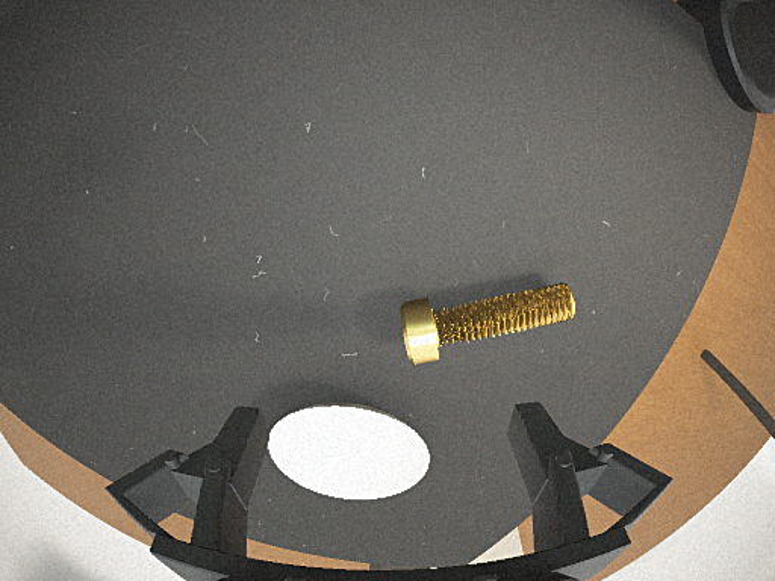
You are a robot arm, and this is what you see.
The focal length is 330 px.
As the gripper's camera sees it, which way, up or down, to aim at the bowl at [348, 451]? down
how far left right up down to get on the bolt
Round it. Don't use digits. four centimetres right / one centimetre up
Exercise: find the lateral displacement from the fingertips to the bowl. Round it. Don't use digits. three centimetres left
